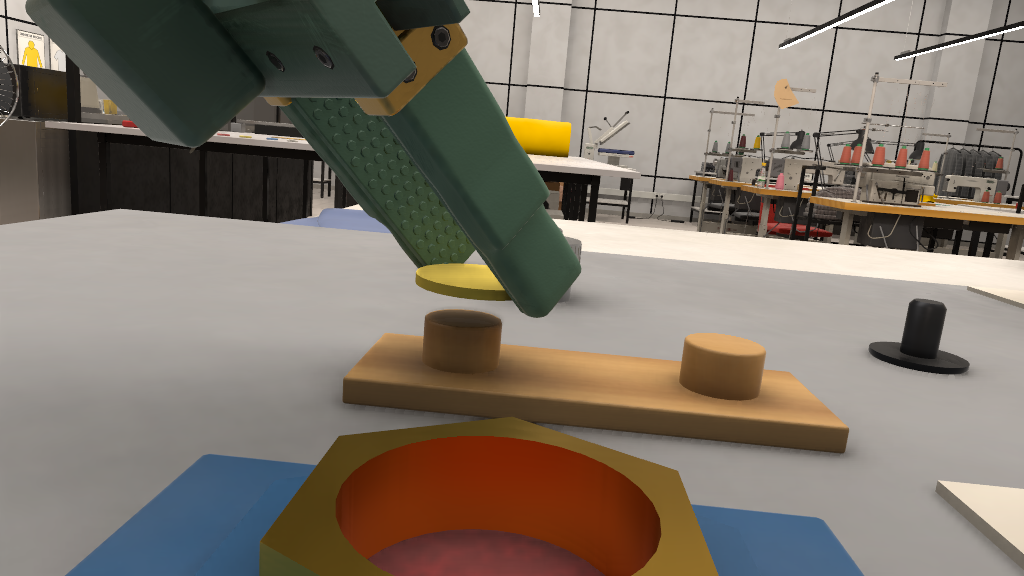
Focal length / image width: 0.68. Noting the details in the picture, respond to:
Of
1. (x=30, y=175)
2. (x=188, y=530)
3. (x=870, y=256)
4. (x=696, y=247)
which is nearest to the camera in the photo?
(x=188, y=530)

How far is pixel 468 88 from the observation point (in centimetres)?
15.7

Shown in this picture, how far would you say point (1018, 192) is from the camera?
10.810 m

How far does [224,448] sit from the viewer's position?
16.5 cm

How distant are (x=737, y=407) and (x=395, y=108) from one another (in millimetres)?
125

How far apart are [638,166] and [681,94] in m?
1.250

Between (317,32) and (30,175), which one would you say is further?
(30,175)

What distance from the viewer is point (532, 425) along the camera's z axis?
11.1cm

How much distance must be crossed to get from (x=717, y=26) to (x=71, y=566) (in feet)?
38.202

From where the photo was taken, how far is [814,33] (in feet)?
22.413

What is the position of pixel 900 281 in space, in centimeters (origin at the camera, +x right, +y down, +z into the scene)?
(29.3, -0.5, 53.2)

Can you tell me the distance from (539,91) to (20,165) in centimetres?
808.2

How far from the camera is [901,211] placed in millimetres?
3904

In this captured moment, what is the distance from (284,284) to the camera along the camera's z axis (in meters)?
0.343

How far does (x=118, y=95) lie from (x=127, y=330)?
0.131m

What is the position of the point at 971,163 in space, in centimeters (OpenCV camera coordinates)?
(625.2, -169.4, 960.8)

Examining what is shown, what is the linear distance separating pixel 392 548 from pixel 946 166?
1164.1cm

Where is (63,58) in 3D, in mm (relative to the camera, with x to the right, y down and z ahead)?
(-5592, -2861, 8804)

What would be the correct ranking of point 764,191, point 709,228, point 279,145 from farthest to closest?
point 709,228 > point 764,191 > point 279,145

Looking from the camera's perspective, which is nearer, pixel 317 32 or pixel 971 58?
pixel 317 32

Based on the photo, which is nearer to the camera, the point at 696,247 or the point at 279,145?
the point at 696,247

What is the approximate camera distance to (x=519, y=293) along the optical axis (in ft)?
0.617

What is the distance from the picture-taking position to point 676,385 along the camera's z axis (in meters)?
0.215
